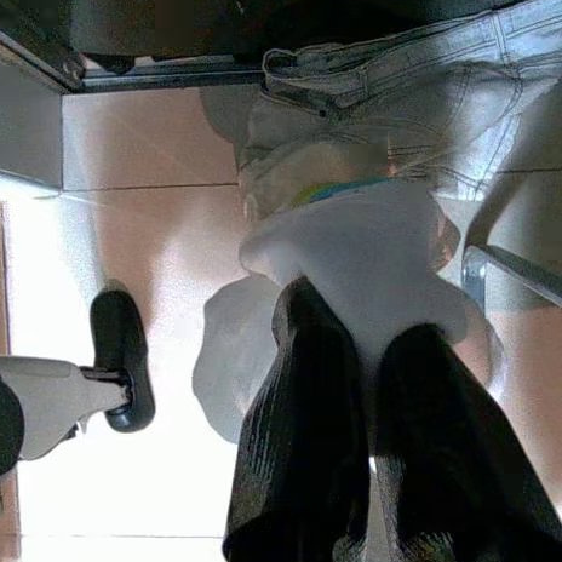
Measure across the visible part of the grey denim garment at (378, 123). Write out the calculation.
True size: about 36.5 cm
Edge pixels: (241, 153), (549, 87)
Size in the image = sqrt((549 - 241)^2 + (153 - 87)^2) = 315 px
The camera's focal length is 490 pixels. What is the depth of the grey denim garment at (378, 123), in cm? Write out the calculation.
Distance from the camera = focal length * true size / size in the image = 490 * 36.5 / 315 = 56.8 cm
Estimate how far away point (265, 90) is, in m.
0.614
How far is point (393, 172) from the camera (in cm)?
51.2
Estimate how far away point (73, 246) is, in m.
0.662
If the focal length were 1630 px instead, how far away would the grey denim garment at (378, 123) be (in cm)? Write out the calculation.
Distance from the camera = focal length * true size / size in the image = 1630 * 36.5 / 315 = 188.9 cm
